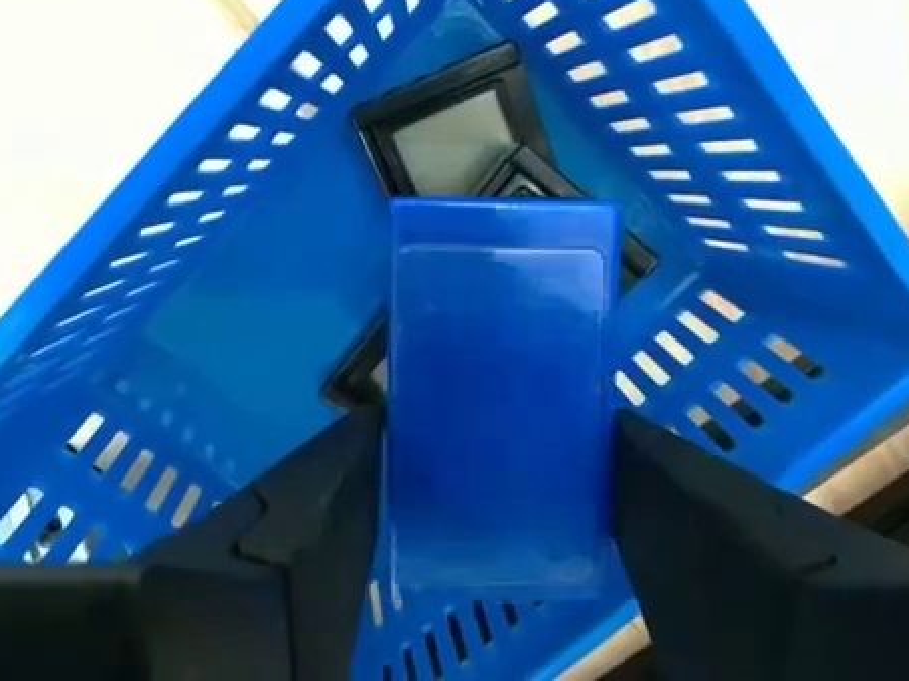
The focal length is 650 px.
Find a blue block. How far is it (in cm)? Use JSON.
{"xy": [504, 266], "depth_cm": 9.2}
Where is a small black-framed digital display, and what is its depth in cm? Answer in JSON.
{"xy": [446, 123], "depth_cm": 13.7}
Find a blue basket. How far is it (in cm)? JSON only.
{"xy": [130, 397], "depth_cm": 15.5}
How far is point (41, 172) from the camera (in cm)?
14.0
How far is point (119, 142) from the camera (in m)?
0.139
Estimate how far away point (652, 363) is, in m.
0.158
